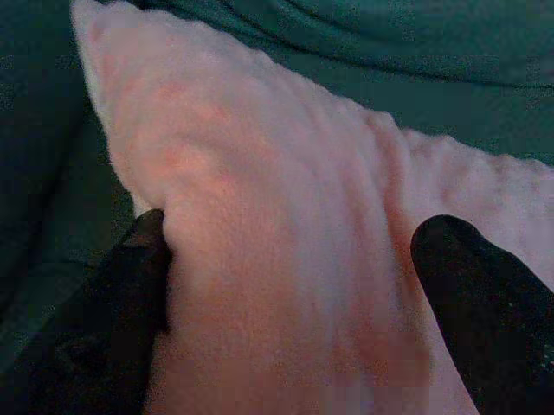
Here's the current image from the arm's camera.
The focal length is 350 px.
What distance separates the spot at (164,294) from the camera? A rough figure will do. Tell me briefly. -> Maybe 8cm.
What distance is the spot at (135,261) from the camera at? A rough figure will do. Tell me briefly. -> About 7cm.
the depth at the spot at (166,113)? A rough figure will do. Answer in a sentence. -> The spot at (166,113) sits about 10cm away.
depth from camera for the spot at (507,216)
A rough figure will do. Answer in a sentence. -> The spot at (507,216) sits about 15cm away.
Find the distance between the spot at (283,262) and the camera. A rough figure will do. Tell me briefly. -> Roughly 8cm from the viewpoint.
